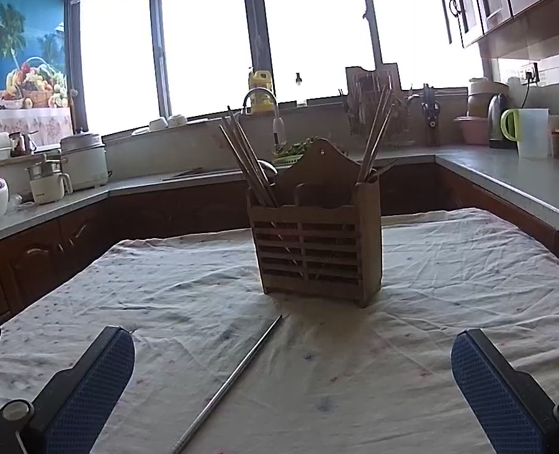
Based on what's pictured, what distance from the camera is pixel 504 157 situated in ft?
3.501

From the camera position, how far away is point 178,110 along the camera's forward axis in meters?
2.265

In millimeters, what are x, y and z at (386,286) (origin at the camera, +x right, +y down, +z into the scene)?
(132, 74, 458)

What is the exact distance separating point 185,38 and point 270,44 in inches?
21.97

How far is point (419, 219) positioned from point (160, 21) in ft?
7.189

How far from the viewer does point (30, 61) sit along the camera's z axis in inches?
72.05

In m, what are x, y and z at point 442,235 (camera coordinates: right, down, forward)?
(0.269, 0.016, 0.594)

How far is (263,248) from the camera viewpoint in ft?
1.557

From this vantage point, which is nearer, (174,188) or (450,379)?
(450,379)

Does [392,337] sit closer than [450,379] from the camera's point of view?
No

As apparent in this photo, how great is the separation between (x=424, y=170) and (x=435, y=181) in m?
0.061

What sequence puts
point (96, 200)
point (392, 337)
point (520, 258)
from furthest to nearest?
point (96, 200) > point (520, 258) > point (392, 337)

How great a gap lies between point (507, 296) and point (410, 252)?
0.198 meters

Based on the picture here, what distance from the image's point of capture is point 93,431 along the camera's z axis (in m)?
0.078

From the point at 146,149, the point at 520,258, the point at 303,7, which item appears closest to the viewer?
the point at 520,258

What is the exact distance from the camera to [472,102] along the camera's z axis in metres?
1.531

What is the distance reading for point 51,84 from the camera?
2060 millimetres

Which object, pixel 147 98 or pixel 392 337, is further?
pixel 147 98

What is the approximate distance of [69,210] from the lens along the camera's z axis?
1379 mm

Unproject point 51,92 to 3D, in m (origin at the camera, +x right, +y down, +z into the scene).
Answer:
(-1.492, -0.863, 2.065)

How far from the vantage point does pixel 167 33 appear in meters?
2.147

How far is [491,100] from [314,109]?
0.894m

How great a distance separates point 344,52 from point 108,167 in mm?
1585
